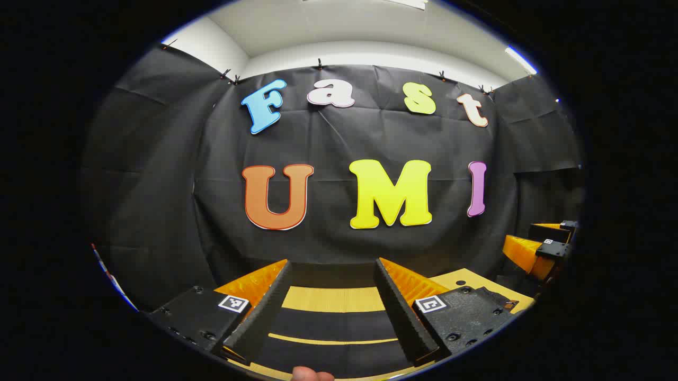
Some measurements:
1. At what distance from the camera does the wooden table located at (333, 298) appear?
1: 58.0 cm
2: 240.4 cm
3: 28.5 cm
4: 118.1 cm
1
2. How far off is pixel (216, 280) from whoever took this picture?
1: 61.8 cm
2: 96.5 cm
1
3. So is pixel (360, 72) further from the camera than 31 cm, would you say?
1: No
2: Yes
2
4. Tell me which of pixel (460, 158) and pixel (349, 83) sits nearer to the lens.
1: pixel (349, 83)
2: pixel (460, 158)
2
5. Okay, pixel (375, 316) versus pixel (329, 214): which one's closer to the camera?
1: pixel (329, 214)
2: pixel (375, 316)
2
6. Camera-to-pixel (350, 271) range?
1: 64.8 cm
2: 223.7 cm
3: 120.4 cm
1
7. Tell me how far it is between pixel (350, 271) and the wooden table located at (333, 298).
1: 15.6 cm
2: 23.9 cm
1
8. How much distance lies between pixel (329, 214) and pixel (460, 158), point to point?
1: 102.2 cm
2: 65.3 cm
2
